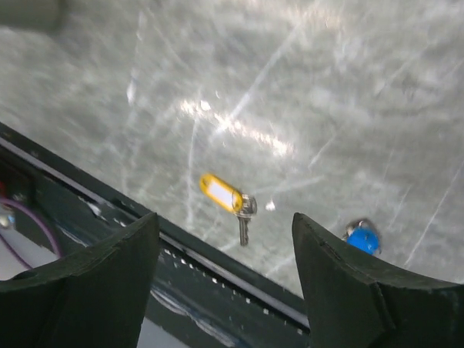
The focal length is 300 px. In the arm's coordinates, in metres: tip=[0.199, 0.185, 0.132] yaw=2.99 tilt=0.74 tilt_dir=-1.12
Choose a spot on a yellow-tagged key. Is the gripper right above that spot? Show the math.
Yellow-tagged key: pixel (225, 195)
Spot straight below the gripper: (297, 169)
Offset right in the image ≈ -0.065 m
Offset up in the image ≈ -0.031 m
Image right, in the arm's axes = (cos(yaw), sin(yaw)) = (cos(2.99), sin(2.99)) = (-0.989, 0.151)
Image up, in the arm's axes = (-sin(yaw), cos(yaw)) = (-0.151, -0.989)
Move = offset right × image right + offset up × image up = -0.065 × (-0.989, 0.151) + (-0.031) × (-0.151, -0.989) = (0.069, 0.021) m
Goal = tip + move = (0.199, 0.185) + (0.069, 0.021) = (0.268, 0.206) m
Length of the move = √(0.069² + 0.021²) = 0.072 m
Lined up (within 0.02 m)? 0.072 ≥ 0.02, so no
